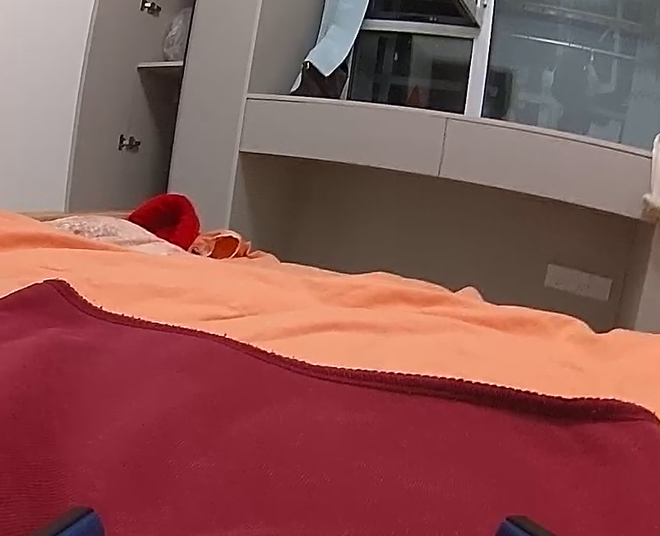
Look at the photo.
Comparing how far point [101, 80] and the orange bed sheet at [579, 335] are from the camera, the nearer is the orange bed sheet at [579, 335].
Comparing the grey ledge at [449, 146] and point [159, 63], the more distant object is point [159, 63].
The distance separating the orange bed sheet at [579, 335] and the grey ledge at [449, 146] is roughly 1.30m.
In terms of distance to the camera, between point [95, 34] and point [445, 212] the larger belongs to point [445, 212].
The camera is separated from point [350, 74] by 2.57m.
